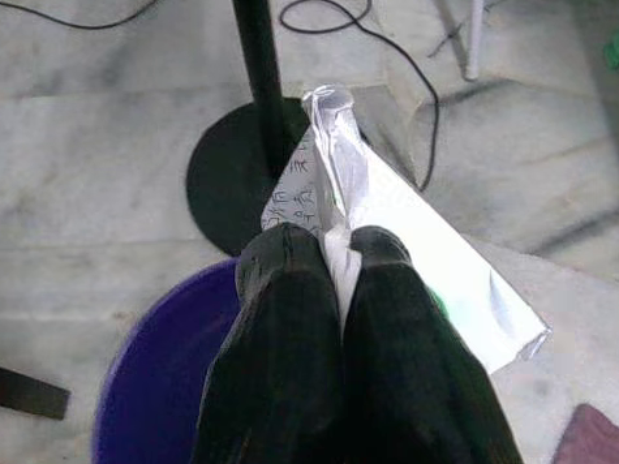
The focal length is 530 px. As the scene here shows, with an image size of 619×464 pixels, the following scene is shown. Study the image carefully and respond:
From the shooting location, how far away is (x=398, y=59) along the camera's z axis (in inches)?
33.82

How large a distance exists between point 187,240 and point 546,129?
0.553 m

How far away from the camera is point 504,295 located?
0.380 feet

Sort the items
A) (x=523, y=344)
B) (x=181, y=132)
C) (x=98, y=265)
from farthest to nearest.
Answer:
1. (x=181, y=132)
2. (x=98, y=265)
3. (x=523, y=344)

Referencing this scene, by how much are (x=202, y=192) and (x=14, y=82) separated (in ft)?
1.336

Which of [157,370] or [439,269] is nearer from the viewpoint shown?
[439,269]

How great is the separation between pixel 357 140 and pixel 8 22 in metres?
1.045

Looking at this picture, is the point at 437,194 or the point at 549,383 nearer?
the point at 549,383

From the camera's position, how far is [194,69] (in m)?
0.862

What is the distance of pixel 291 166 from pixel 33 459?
0.669 meters

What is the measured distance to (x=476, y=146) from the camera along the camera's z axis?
2.590 ft

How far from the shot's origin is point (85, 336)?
2.249 ft

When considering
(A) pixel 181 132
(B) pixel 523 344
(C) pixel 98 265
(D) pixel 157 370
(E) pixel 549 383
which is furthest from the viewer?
(A) pixel 181 132

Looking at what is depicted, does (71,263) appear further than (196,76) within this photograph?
No

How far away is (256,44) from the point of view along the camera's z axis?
1.790ft

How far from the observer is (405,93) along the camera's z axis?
0.832m

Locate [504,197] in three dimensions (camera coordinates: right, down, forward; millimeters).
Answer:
(272, -48, 754)

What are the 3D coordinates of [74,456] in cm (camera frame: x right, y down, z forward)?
(-28.3, 27.0, 62.6)

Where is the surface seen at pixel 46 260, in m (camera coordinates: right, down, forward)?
(-0.374, 0.040, 0.733)

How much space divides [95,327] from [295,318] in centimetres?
69.7

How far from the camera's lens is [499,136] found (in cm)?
79.7

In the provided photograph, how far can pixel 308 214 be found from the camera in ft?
0.339
